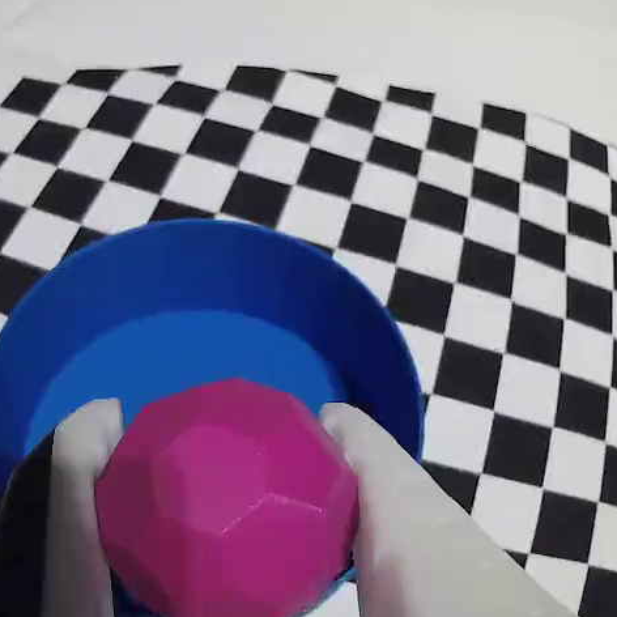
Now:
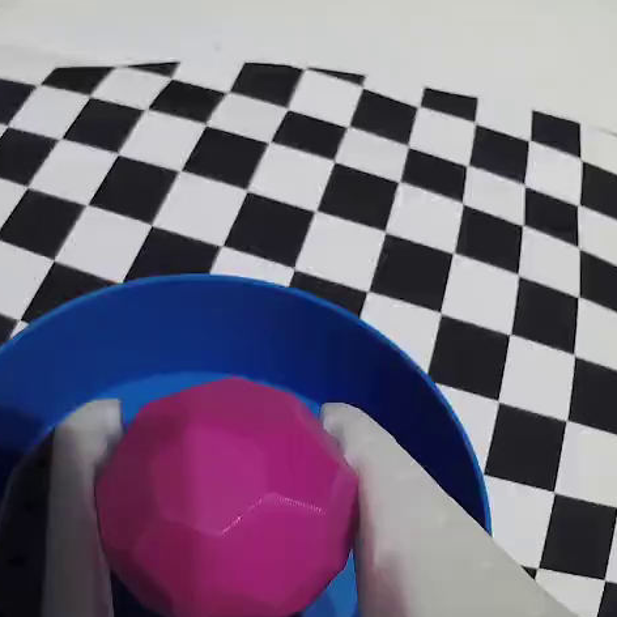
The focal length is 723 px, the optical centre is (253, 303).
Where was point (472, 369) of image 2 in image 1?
[421, 310]
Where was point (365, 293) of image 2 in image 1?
[332, 249]
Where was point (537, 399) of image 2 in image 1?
[477, 335]
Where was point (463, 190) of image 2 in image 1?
[417, 169]
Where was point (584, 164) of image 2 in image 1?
[528, 147]
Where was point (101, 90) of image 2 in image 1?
[116, 89]
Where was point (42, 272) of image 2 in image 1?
[71, 234]
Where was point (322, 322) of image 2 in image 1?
[291, 260]
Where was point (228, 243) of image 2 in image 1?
[222, 210]
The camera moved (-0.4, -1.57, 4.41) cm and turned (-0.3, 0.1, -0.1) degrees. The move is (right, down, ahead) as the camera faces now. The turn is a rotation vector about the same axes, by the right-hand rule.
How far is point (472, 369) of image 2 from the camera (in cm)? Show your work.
In image 1: (421, 310)
Lens distortion: too large to triangulate
Estimated depth ~ 17.5 cm
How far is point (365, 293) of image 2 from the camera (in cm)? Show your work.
In image 1: (332, 249)
Lens distortion: small
Without the rotation = (332, 249) rotated by (0.3, -0.1, 0.1) degrees = (331, 245)
Parallax in y = 245 - 293 = -48 px
Pixels from centre = 245 - 303 = -58 px
Depth = (focal length * move down - pixels from centre * move ahead) / parallax = (723 * (-1.57) - (-58) * 4.41) / (-48) = (-1135.11 - (-255.78)) / (-48) = -879.33 / (-48) = 18.3 cm
